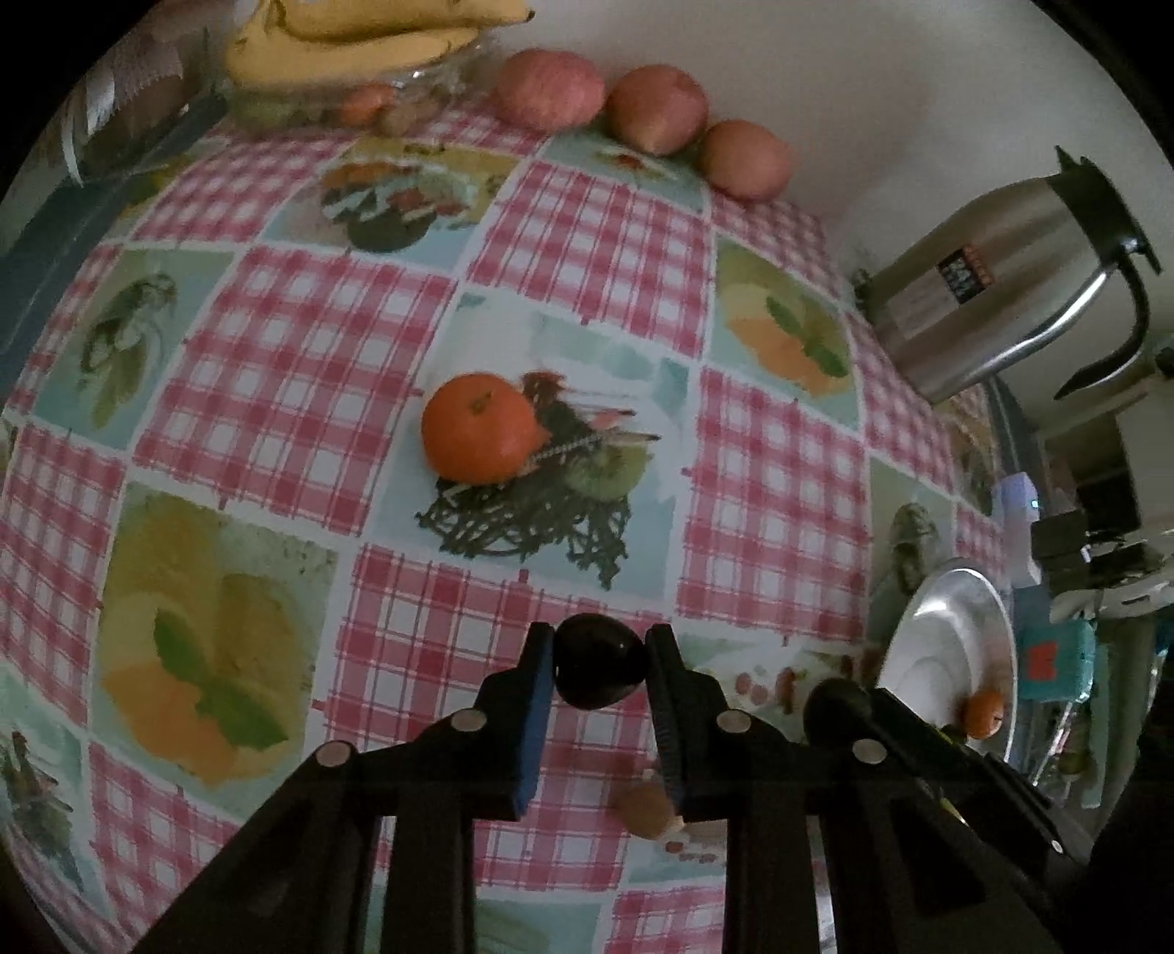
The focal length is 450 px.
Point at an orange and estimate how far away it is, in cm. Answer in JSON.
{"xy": [478, 425], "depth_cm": 13.8}
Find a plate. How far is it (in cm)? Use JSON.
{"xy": [952, 647], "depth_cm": 23.7}
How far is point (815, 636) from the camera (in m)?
0.198
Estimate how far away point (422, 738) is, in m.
0.076
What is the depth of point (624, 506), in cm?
18.1
